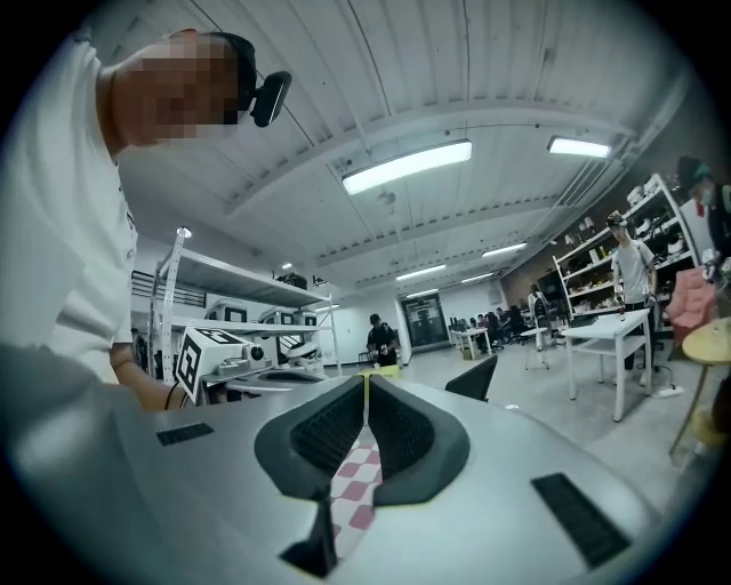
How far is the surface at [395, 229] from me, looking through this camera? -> 262.1 centimeters
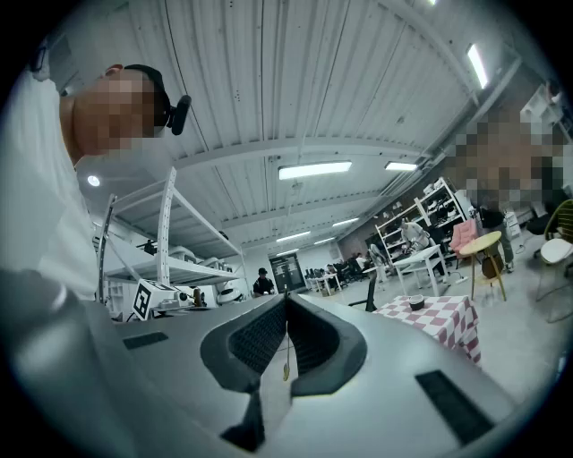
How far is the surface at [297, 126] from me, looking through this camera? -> 152.2 centimeters
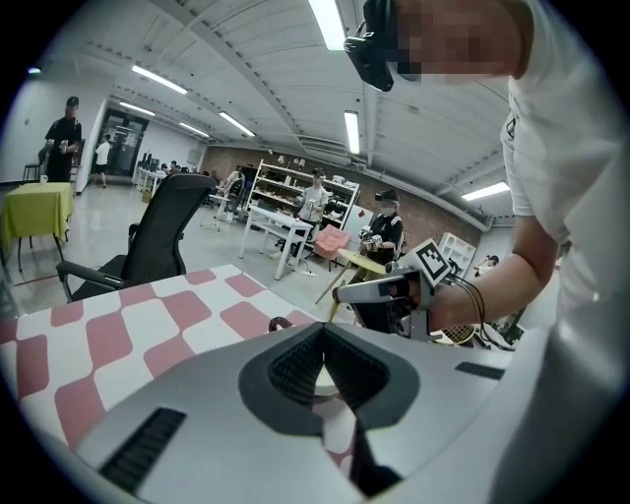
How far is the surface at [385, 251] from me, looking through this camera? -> 161.8 centimeters
